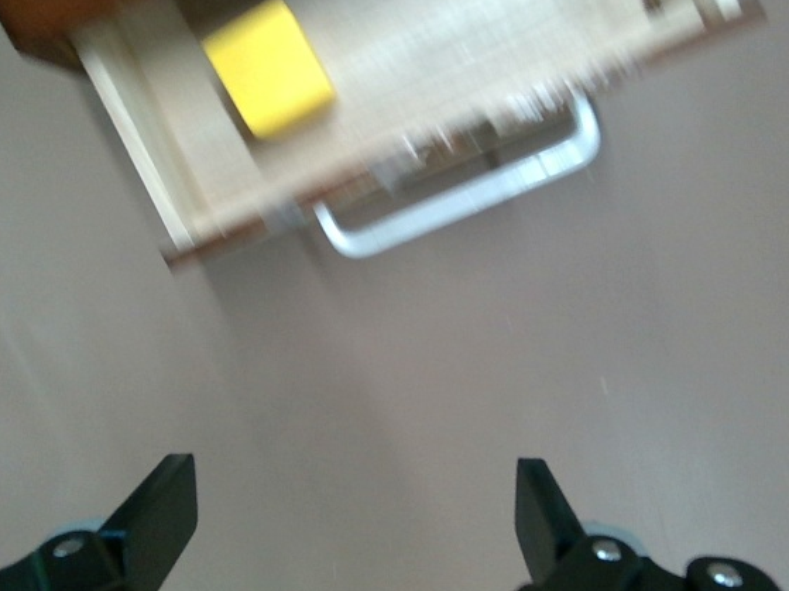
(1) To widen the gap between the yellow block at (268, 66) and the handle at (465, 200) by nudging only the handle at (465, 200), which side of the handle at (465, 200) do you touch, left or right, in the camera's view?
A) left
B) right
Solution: A
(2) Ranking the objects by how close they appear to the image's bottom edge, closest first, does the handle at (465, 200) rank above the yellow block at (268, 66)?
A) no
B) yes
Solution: B
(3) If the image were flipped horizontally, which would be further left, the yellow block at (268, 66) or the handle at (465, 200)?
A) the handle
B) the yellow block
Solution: A
